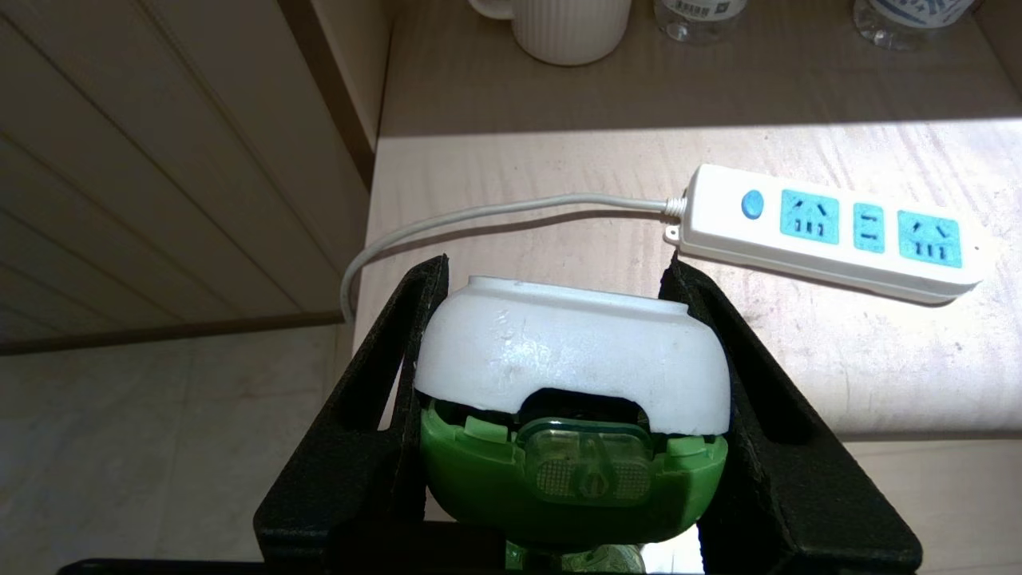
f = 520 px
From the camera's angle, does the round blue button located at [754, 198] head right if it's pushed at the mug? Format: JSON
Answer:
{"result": "no"}
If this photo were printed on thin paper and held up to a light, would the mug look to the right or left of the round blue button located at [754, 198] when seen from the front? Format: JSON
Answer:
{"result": "left"}
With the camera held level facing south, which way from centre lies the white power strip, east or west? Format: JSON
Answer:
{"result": "west"}
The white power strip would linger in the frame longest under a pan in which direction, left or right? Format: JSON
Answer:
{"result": "right"}
